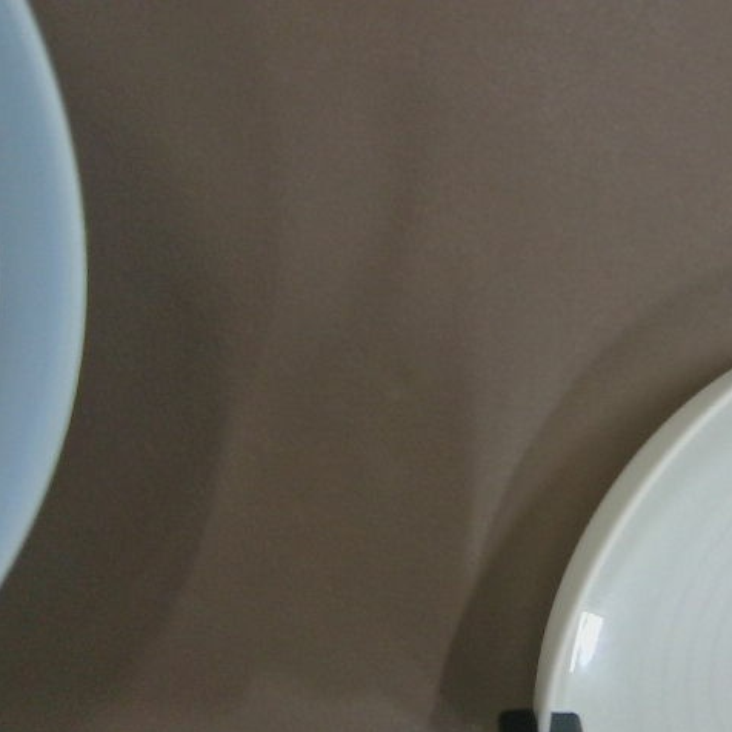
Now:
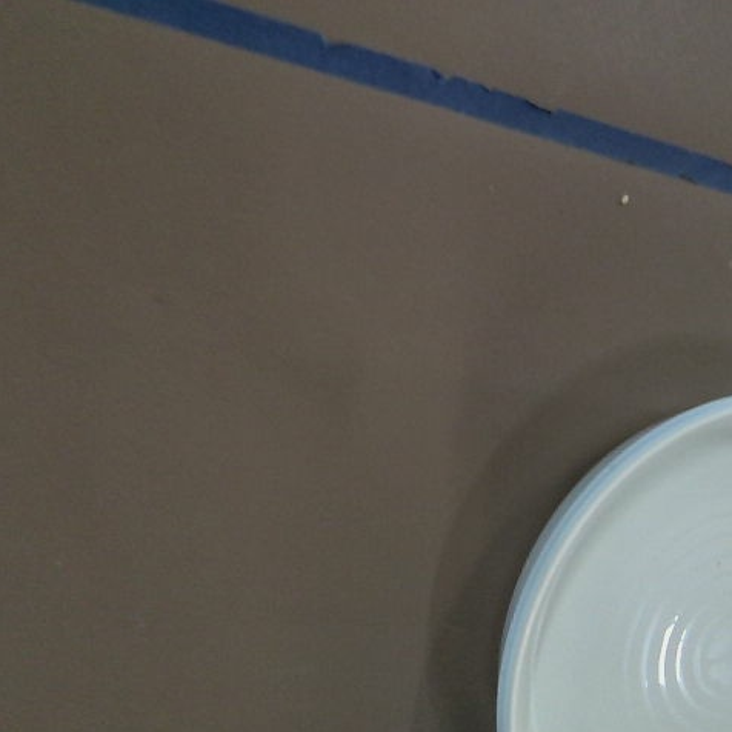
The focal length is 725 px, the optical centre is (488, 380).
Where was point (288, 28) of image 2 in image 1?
out of view
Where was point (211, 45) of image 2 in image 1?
out of view
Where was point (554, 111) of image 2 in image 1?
out of view
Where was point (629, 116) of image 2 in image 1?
out of view
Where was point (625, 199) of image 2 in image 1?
out of view
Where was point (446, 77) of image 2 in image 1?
out of view
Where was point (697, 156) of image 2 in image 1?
out of view
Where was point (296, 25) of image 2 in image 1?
out of view
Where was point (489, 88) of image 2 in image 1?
out of view
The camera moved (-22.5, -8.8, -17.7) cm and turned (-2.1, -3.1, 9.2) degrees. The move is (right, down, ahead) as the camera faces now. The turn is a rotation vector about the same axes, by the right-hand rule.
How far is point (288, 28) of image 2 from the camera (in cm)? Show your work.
Match in image 1: out of view, so can't triangulate
Estimated depth ≈ 18.9 cm
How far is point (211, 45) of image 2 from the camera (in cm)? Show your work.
Match in image 1: out of view, so can't triangulate
Estimated depth ≈ 18.4 cm
